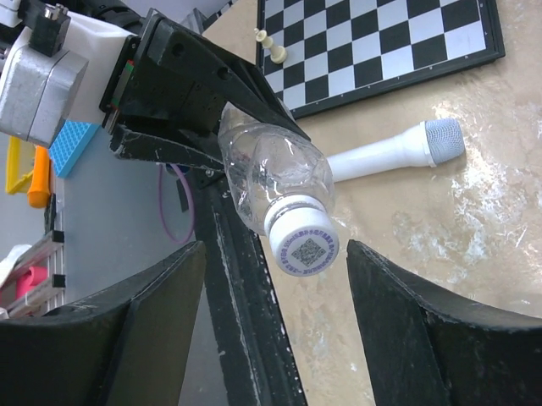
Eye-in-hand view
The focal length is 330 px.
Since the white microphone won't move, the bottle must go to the right in the image to meet it.
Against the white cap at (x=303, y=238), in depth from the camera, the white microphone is farther.
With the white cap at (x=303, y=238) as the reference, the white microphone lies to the right in the picture.
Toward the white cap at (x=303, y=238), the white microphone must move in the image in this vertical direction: down.
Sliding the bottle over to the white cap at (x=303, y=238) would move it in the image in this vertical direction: down.
